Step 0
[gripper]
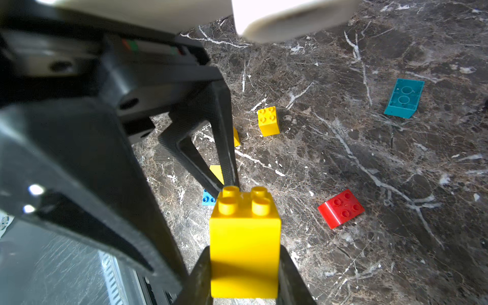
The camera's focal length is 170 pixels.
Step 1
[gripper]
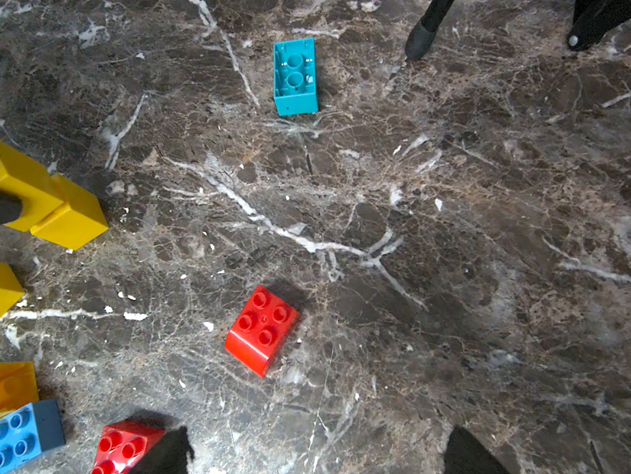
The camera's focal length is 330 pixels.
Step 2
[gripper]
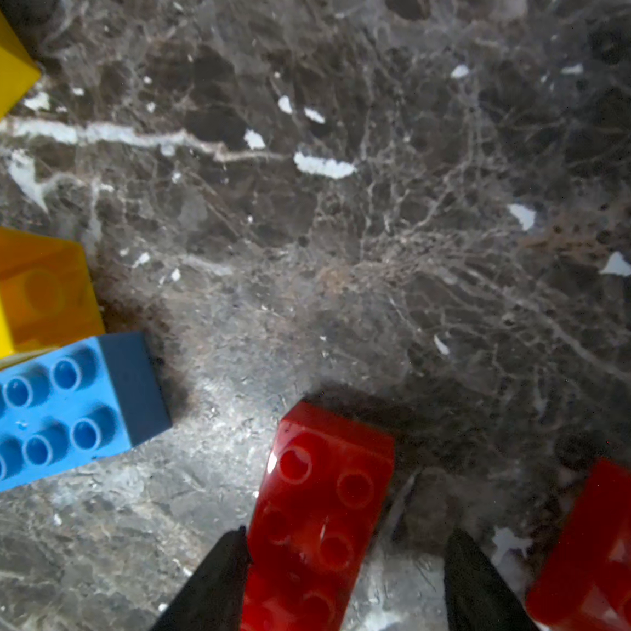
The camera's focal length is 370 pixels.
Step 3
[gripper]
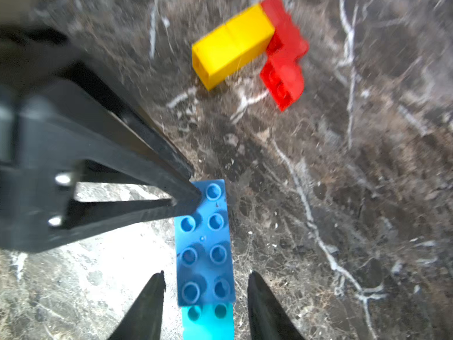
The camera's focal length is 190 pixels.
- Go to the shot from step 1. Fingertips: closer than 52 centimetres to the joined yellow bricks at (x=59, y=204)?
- Yes
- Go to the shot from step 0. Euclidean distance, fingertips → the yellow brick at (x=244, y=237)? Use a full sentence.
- The yellow brick at (x=244, y=237) is located 2.6 centimetres from the end effector's fingertips.
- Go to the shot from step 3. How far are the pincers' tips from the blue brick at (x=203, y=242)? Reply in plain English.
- Distance from the fingertips to the blue brick at (x=203, y=242): 1.9 centimetres.
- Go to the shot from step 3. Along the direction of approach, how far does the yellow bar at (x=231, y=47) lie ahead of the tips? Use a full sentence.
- The fingertips would draw even with the yellow bar at (x=231, y=47) after a forward move of 15.4 centimetres.
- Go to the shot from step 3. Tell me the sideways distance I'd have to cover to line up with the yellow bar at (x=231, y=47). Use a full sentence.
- The side offset from the fingertips to the yellow bar at (x=231, y=47) works out to 2.6 centimetres to the right.
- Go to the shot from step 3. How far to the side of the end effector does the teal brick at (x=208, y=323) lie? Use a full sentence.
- Laterally, the teal brick at (x=208, y=323) lies away from the gripper tips by 0.3 centimetres to the right.
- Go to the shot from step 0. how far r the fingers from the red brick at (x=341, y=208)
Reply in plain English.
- Straight-line range from the fingertips to the red brick at (x=341, y=208): 19.3 centimetres.
